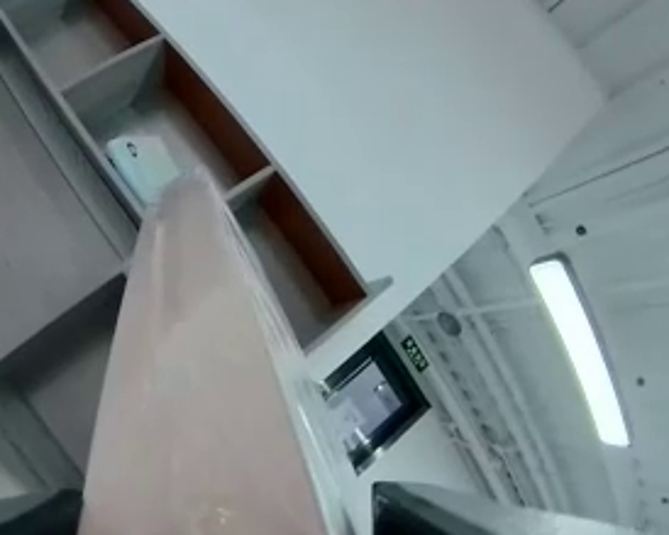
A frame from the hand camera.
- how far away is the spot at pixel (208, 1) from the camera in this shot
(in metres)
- 0.738 metres
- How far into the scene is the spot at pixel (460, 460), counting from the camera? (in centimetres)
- 389.1 centimetres
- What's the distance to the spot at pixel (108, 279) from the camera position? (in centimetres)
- 42.6 centimetres
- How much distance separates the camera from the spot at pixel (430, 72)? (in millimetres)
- 952 millimetres
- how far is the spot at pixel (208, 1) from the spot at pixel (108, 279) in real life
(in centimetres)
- 71.2 centimetres
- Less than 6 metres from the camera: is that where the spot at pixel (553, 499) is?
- yes
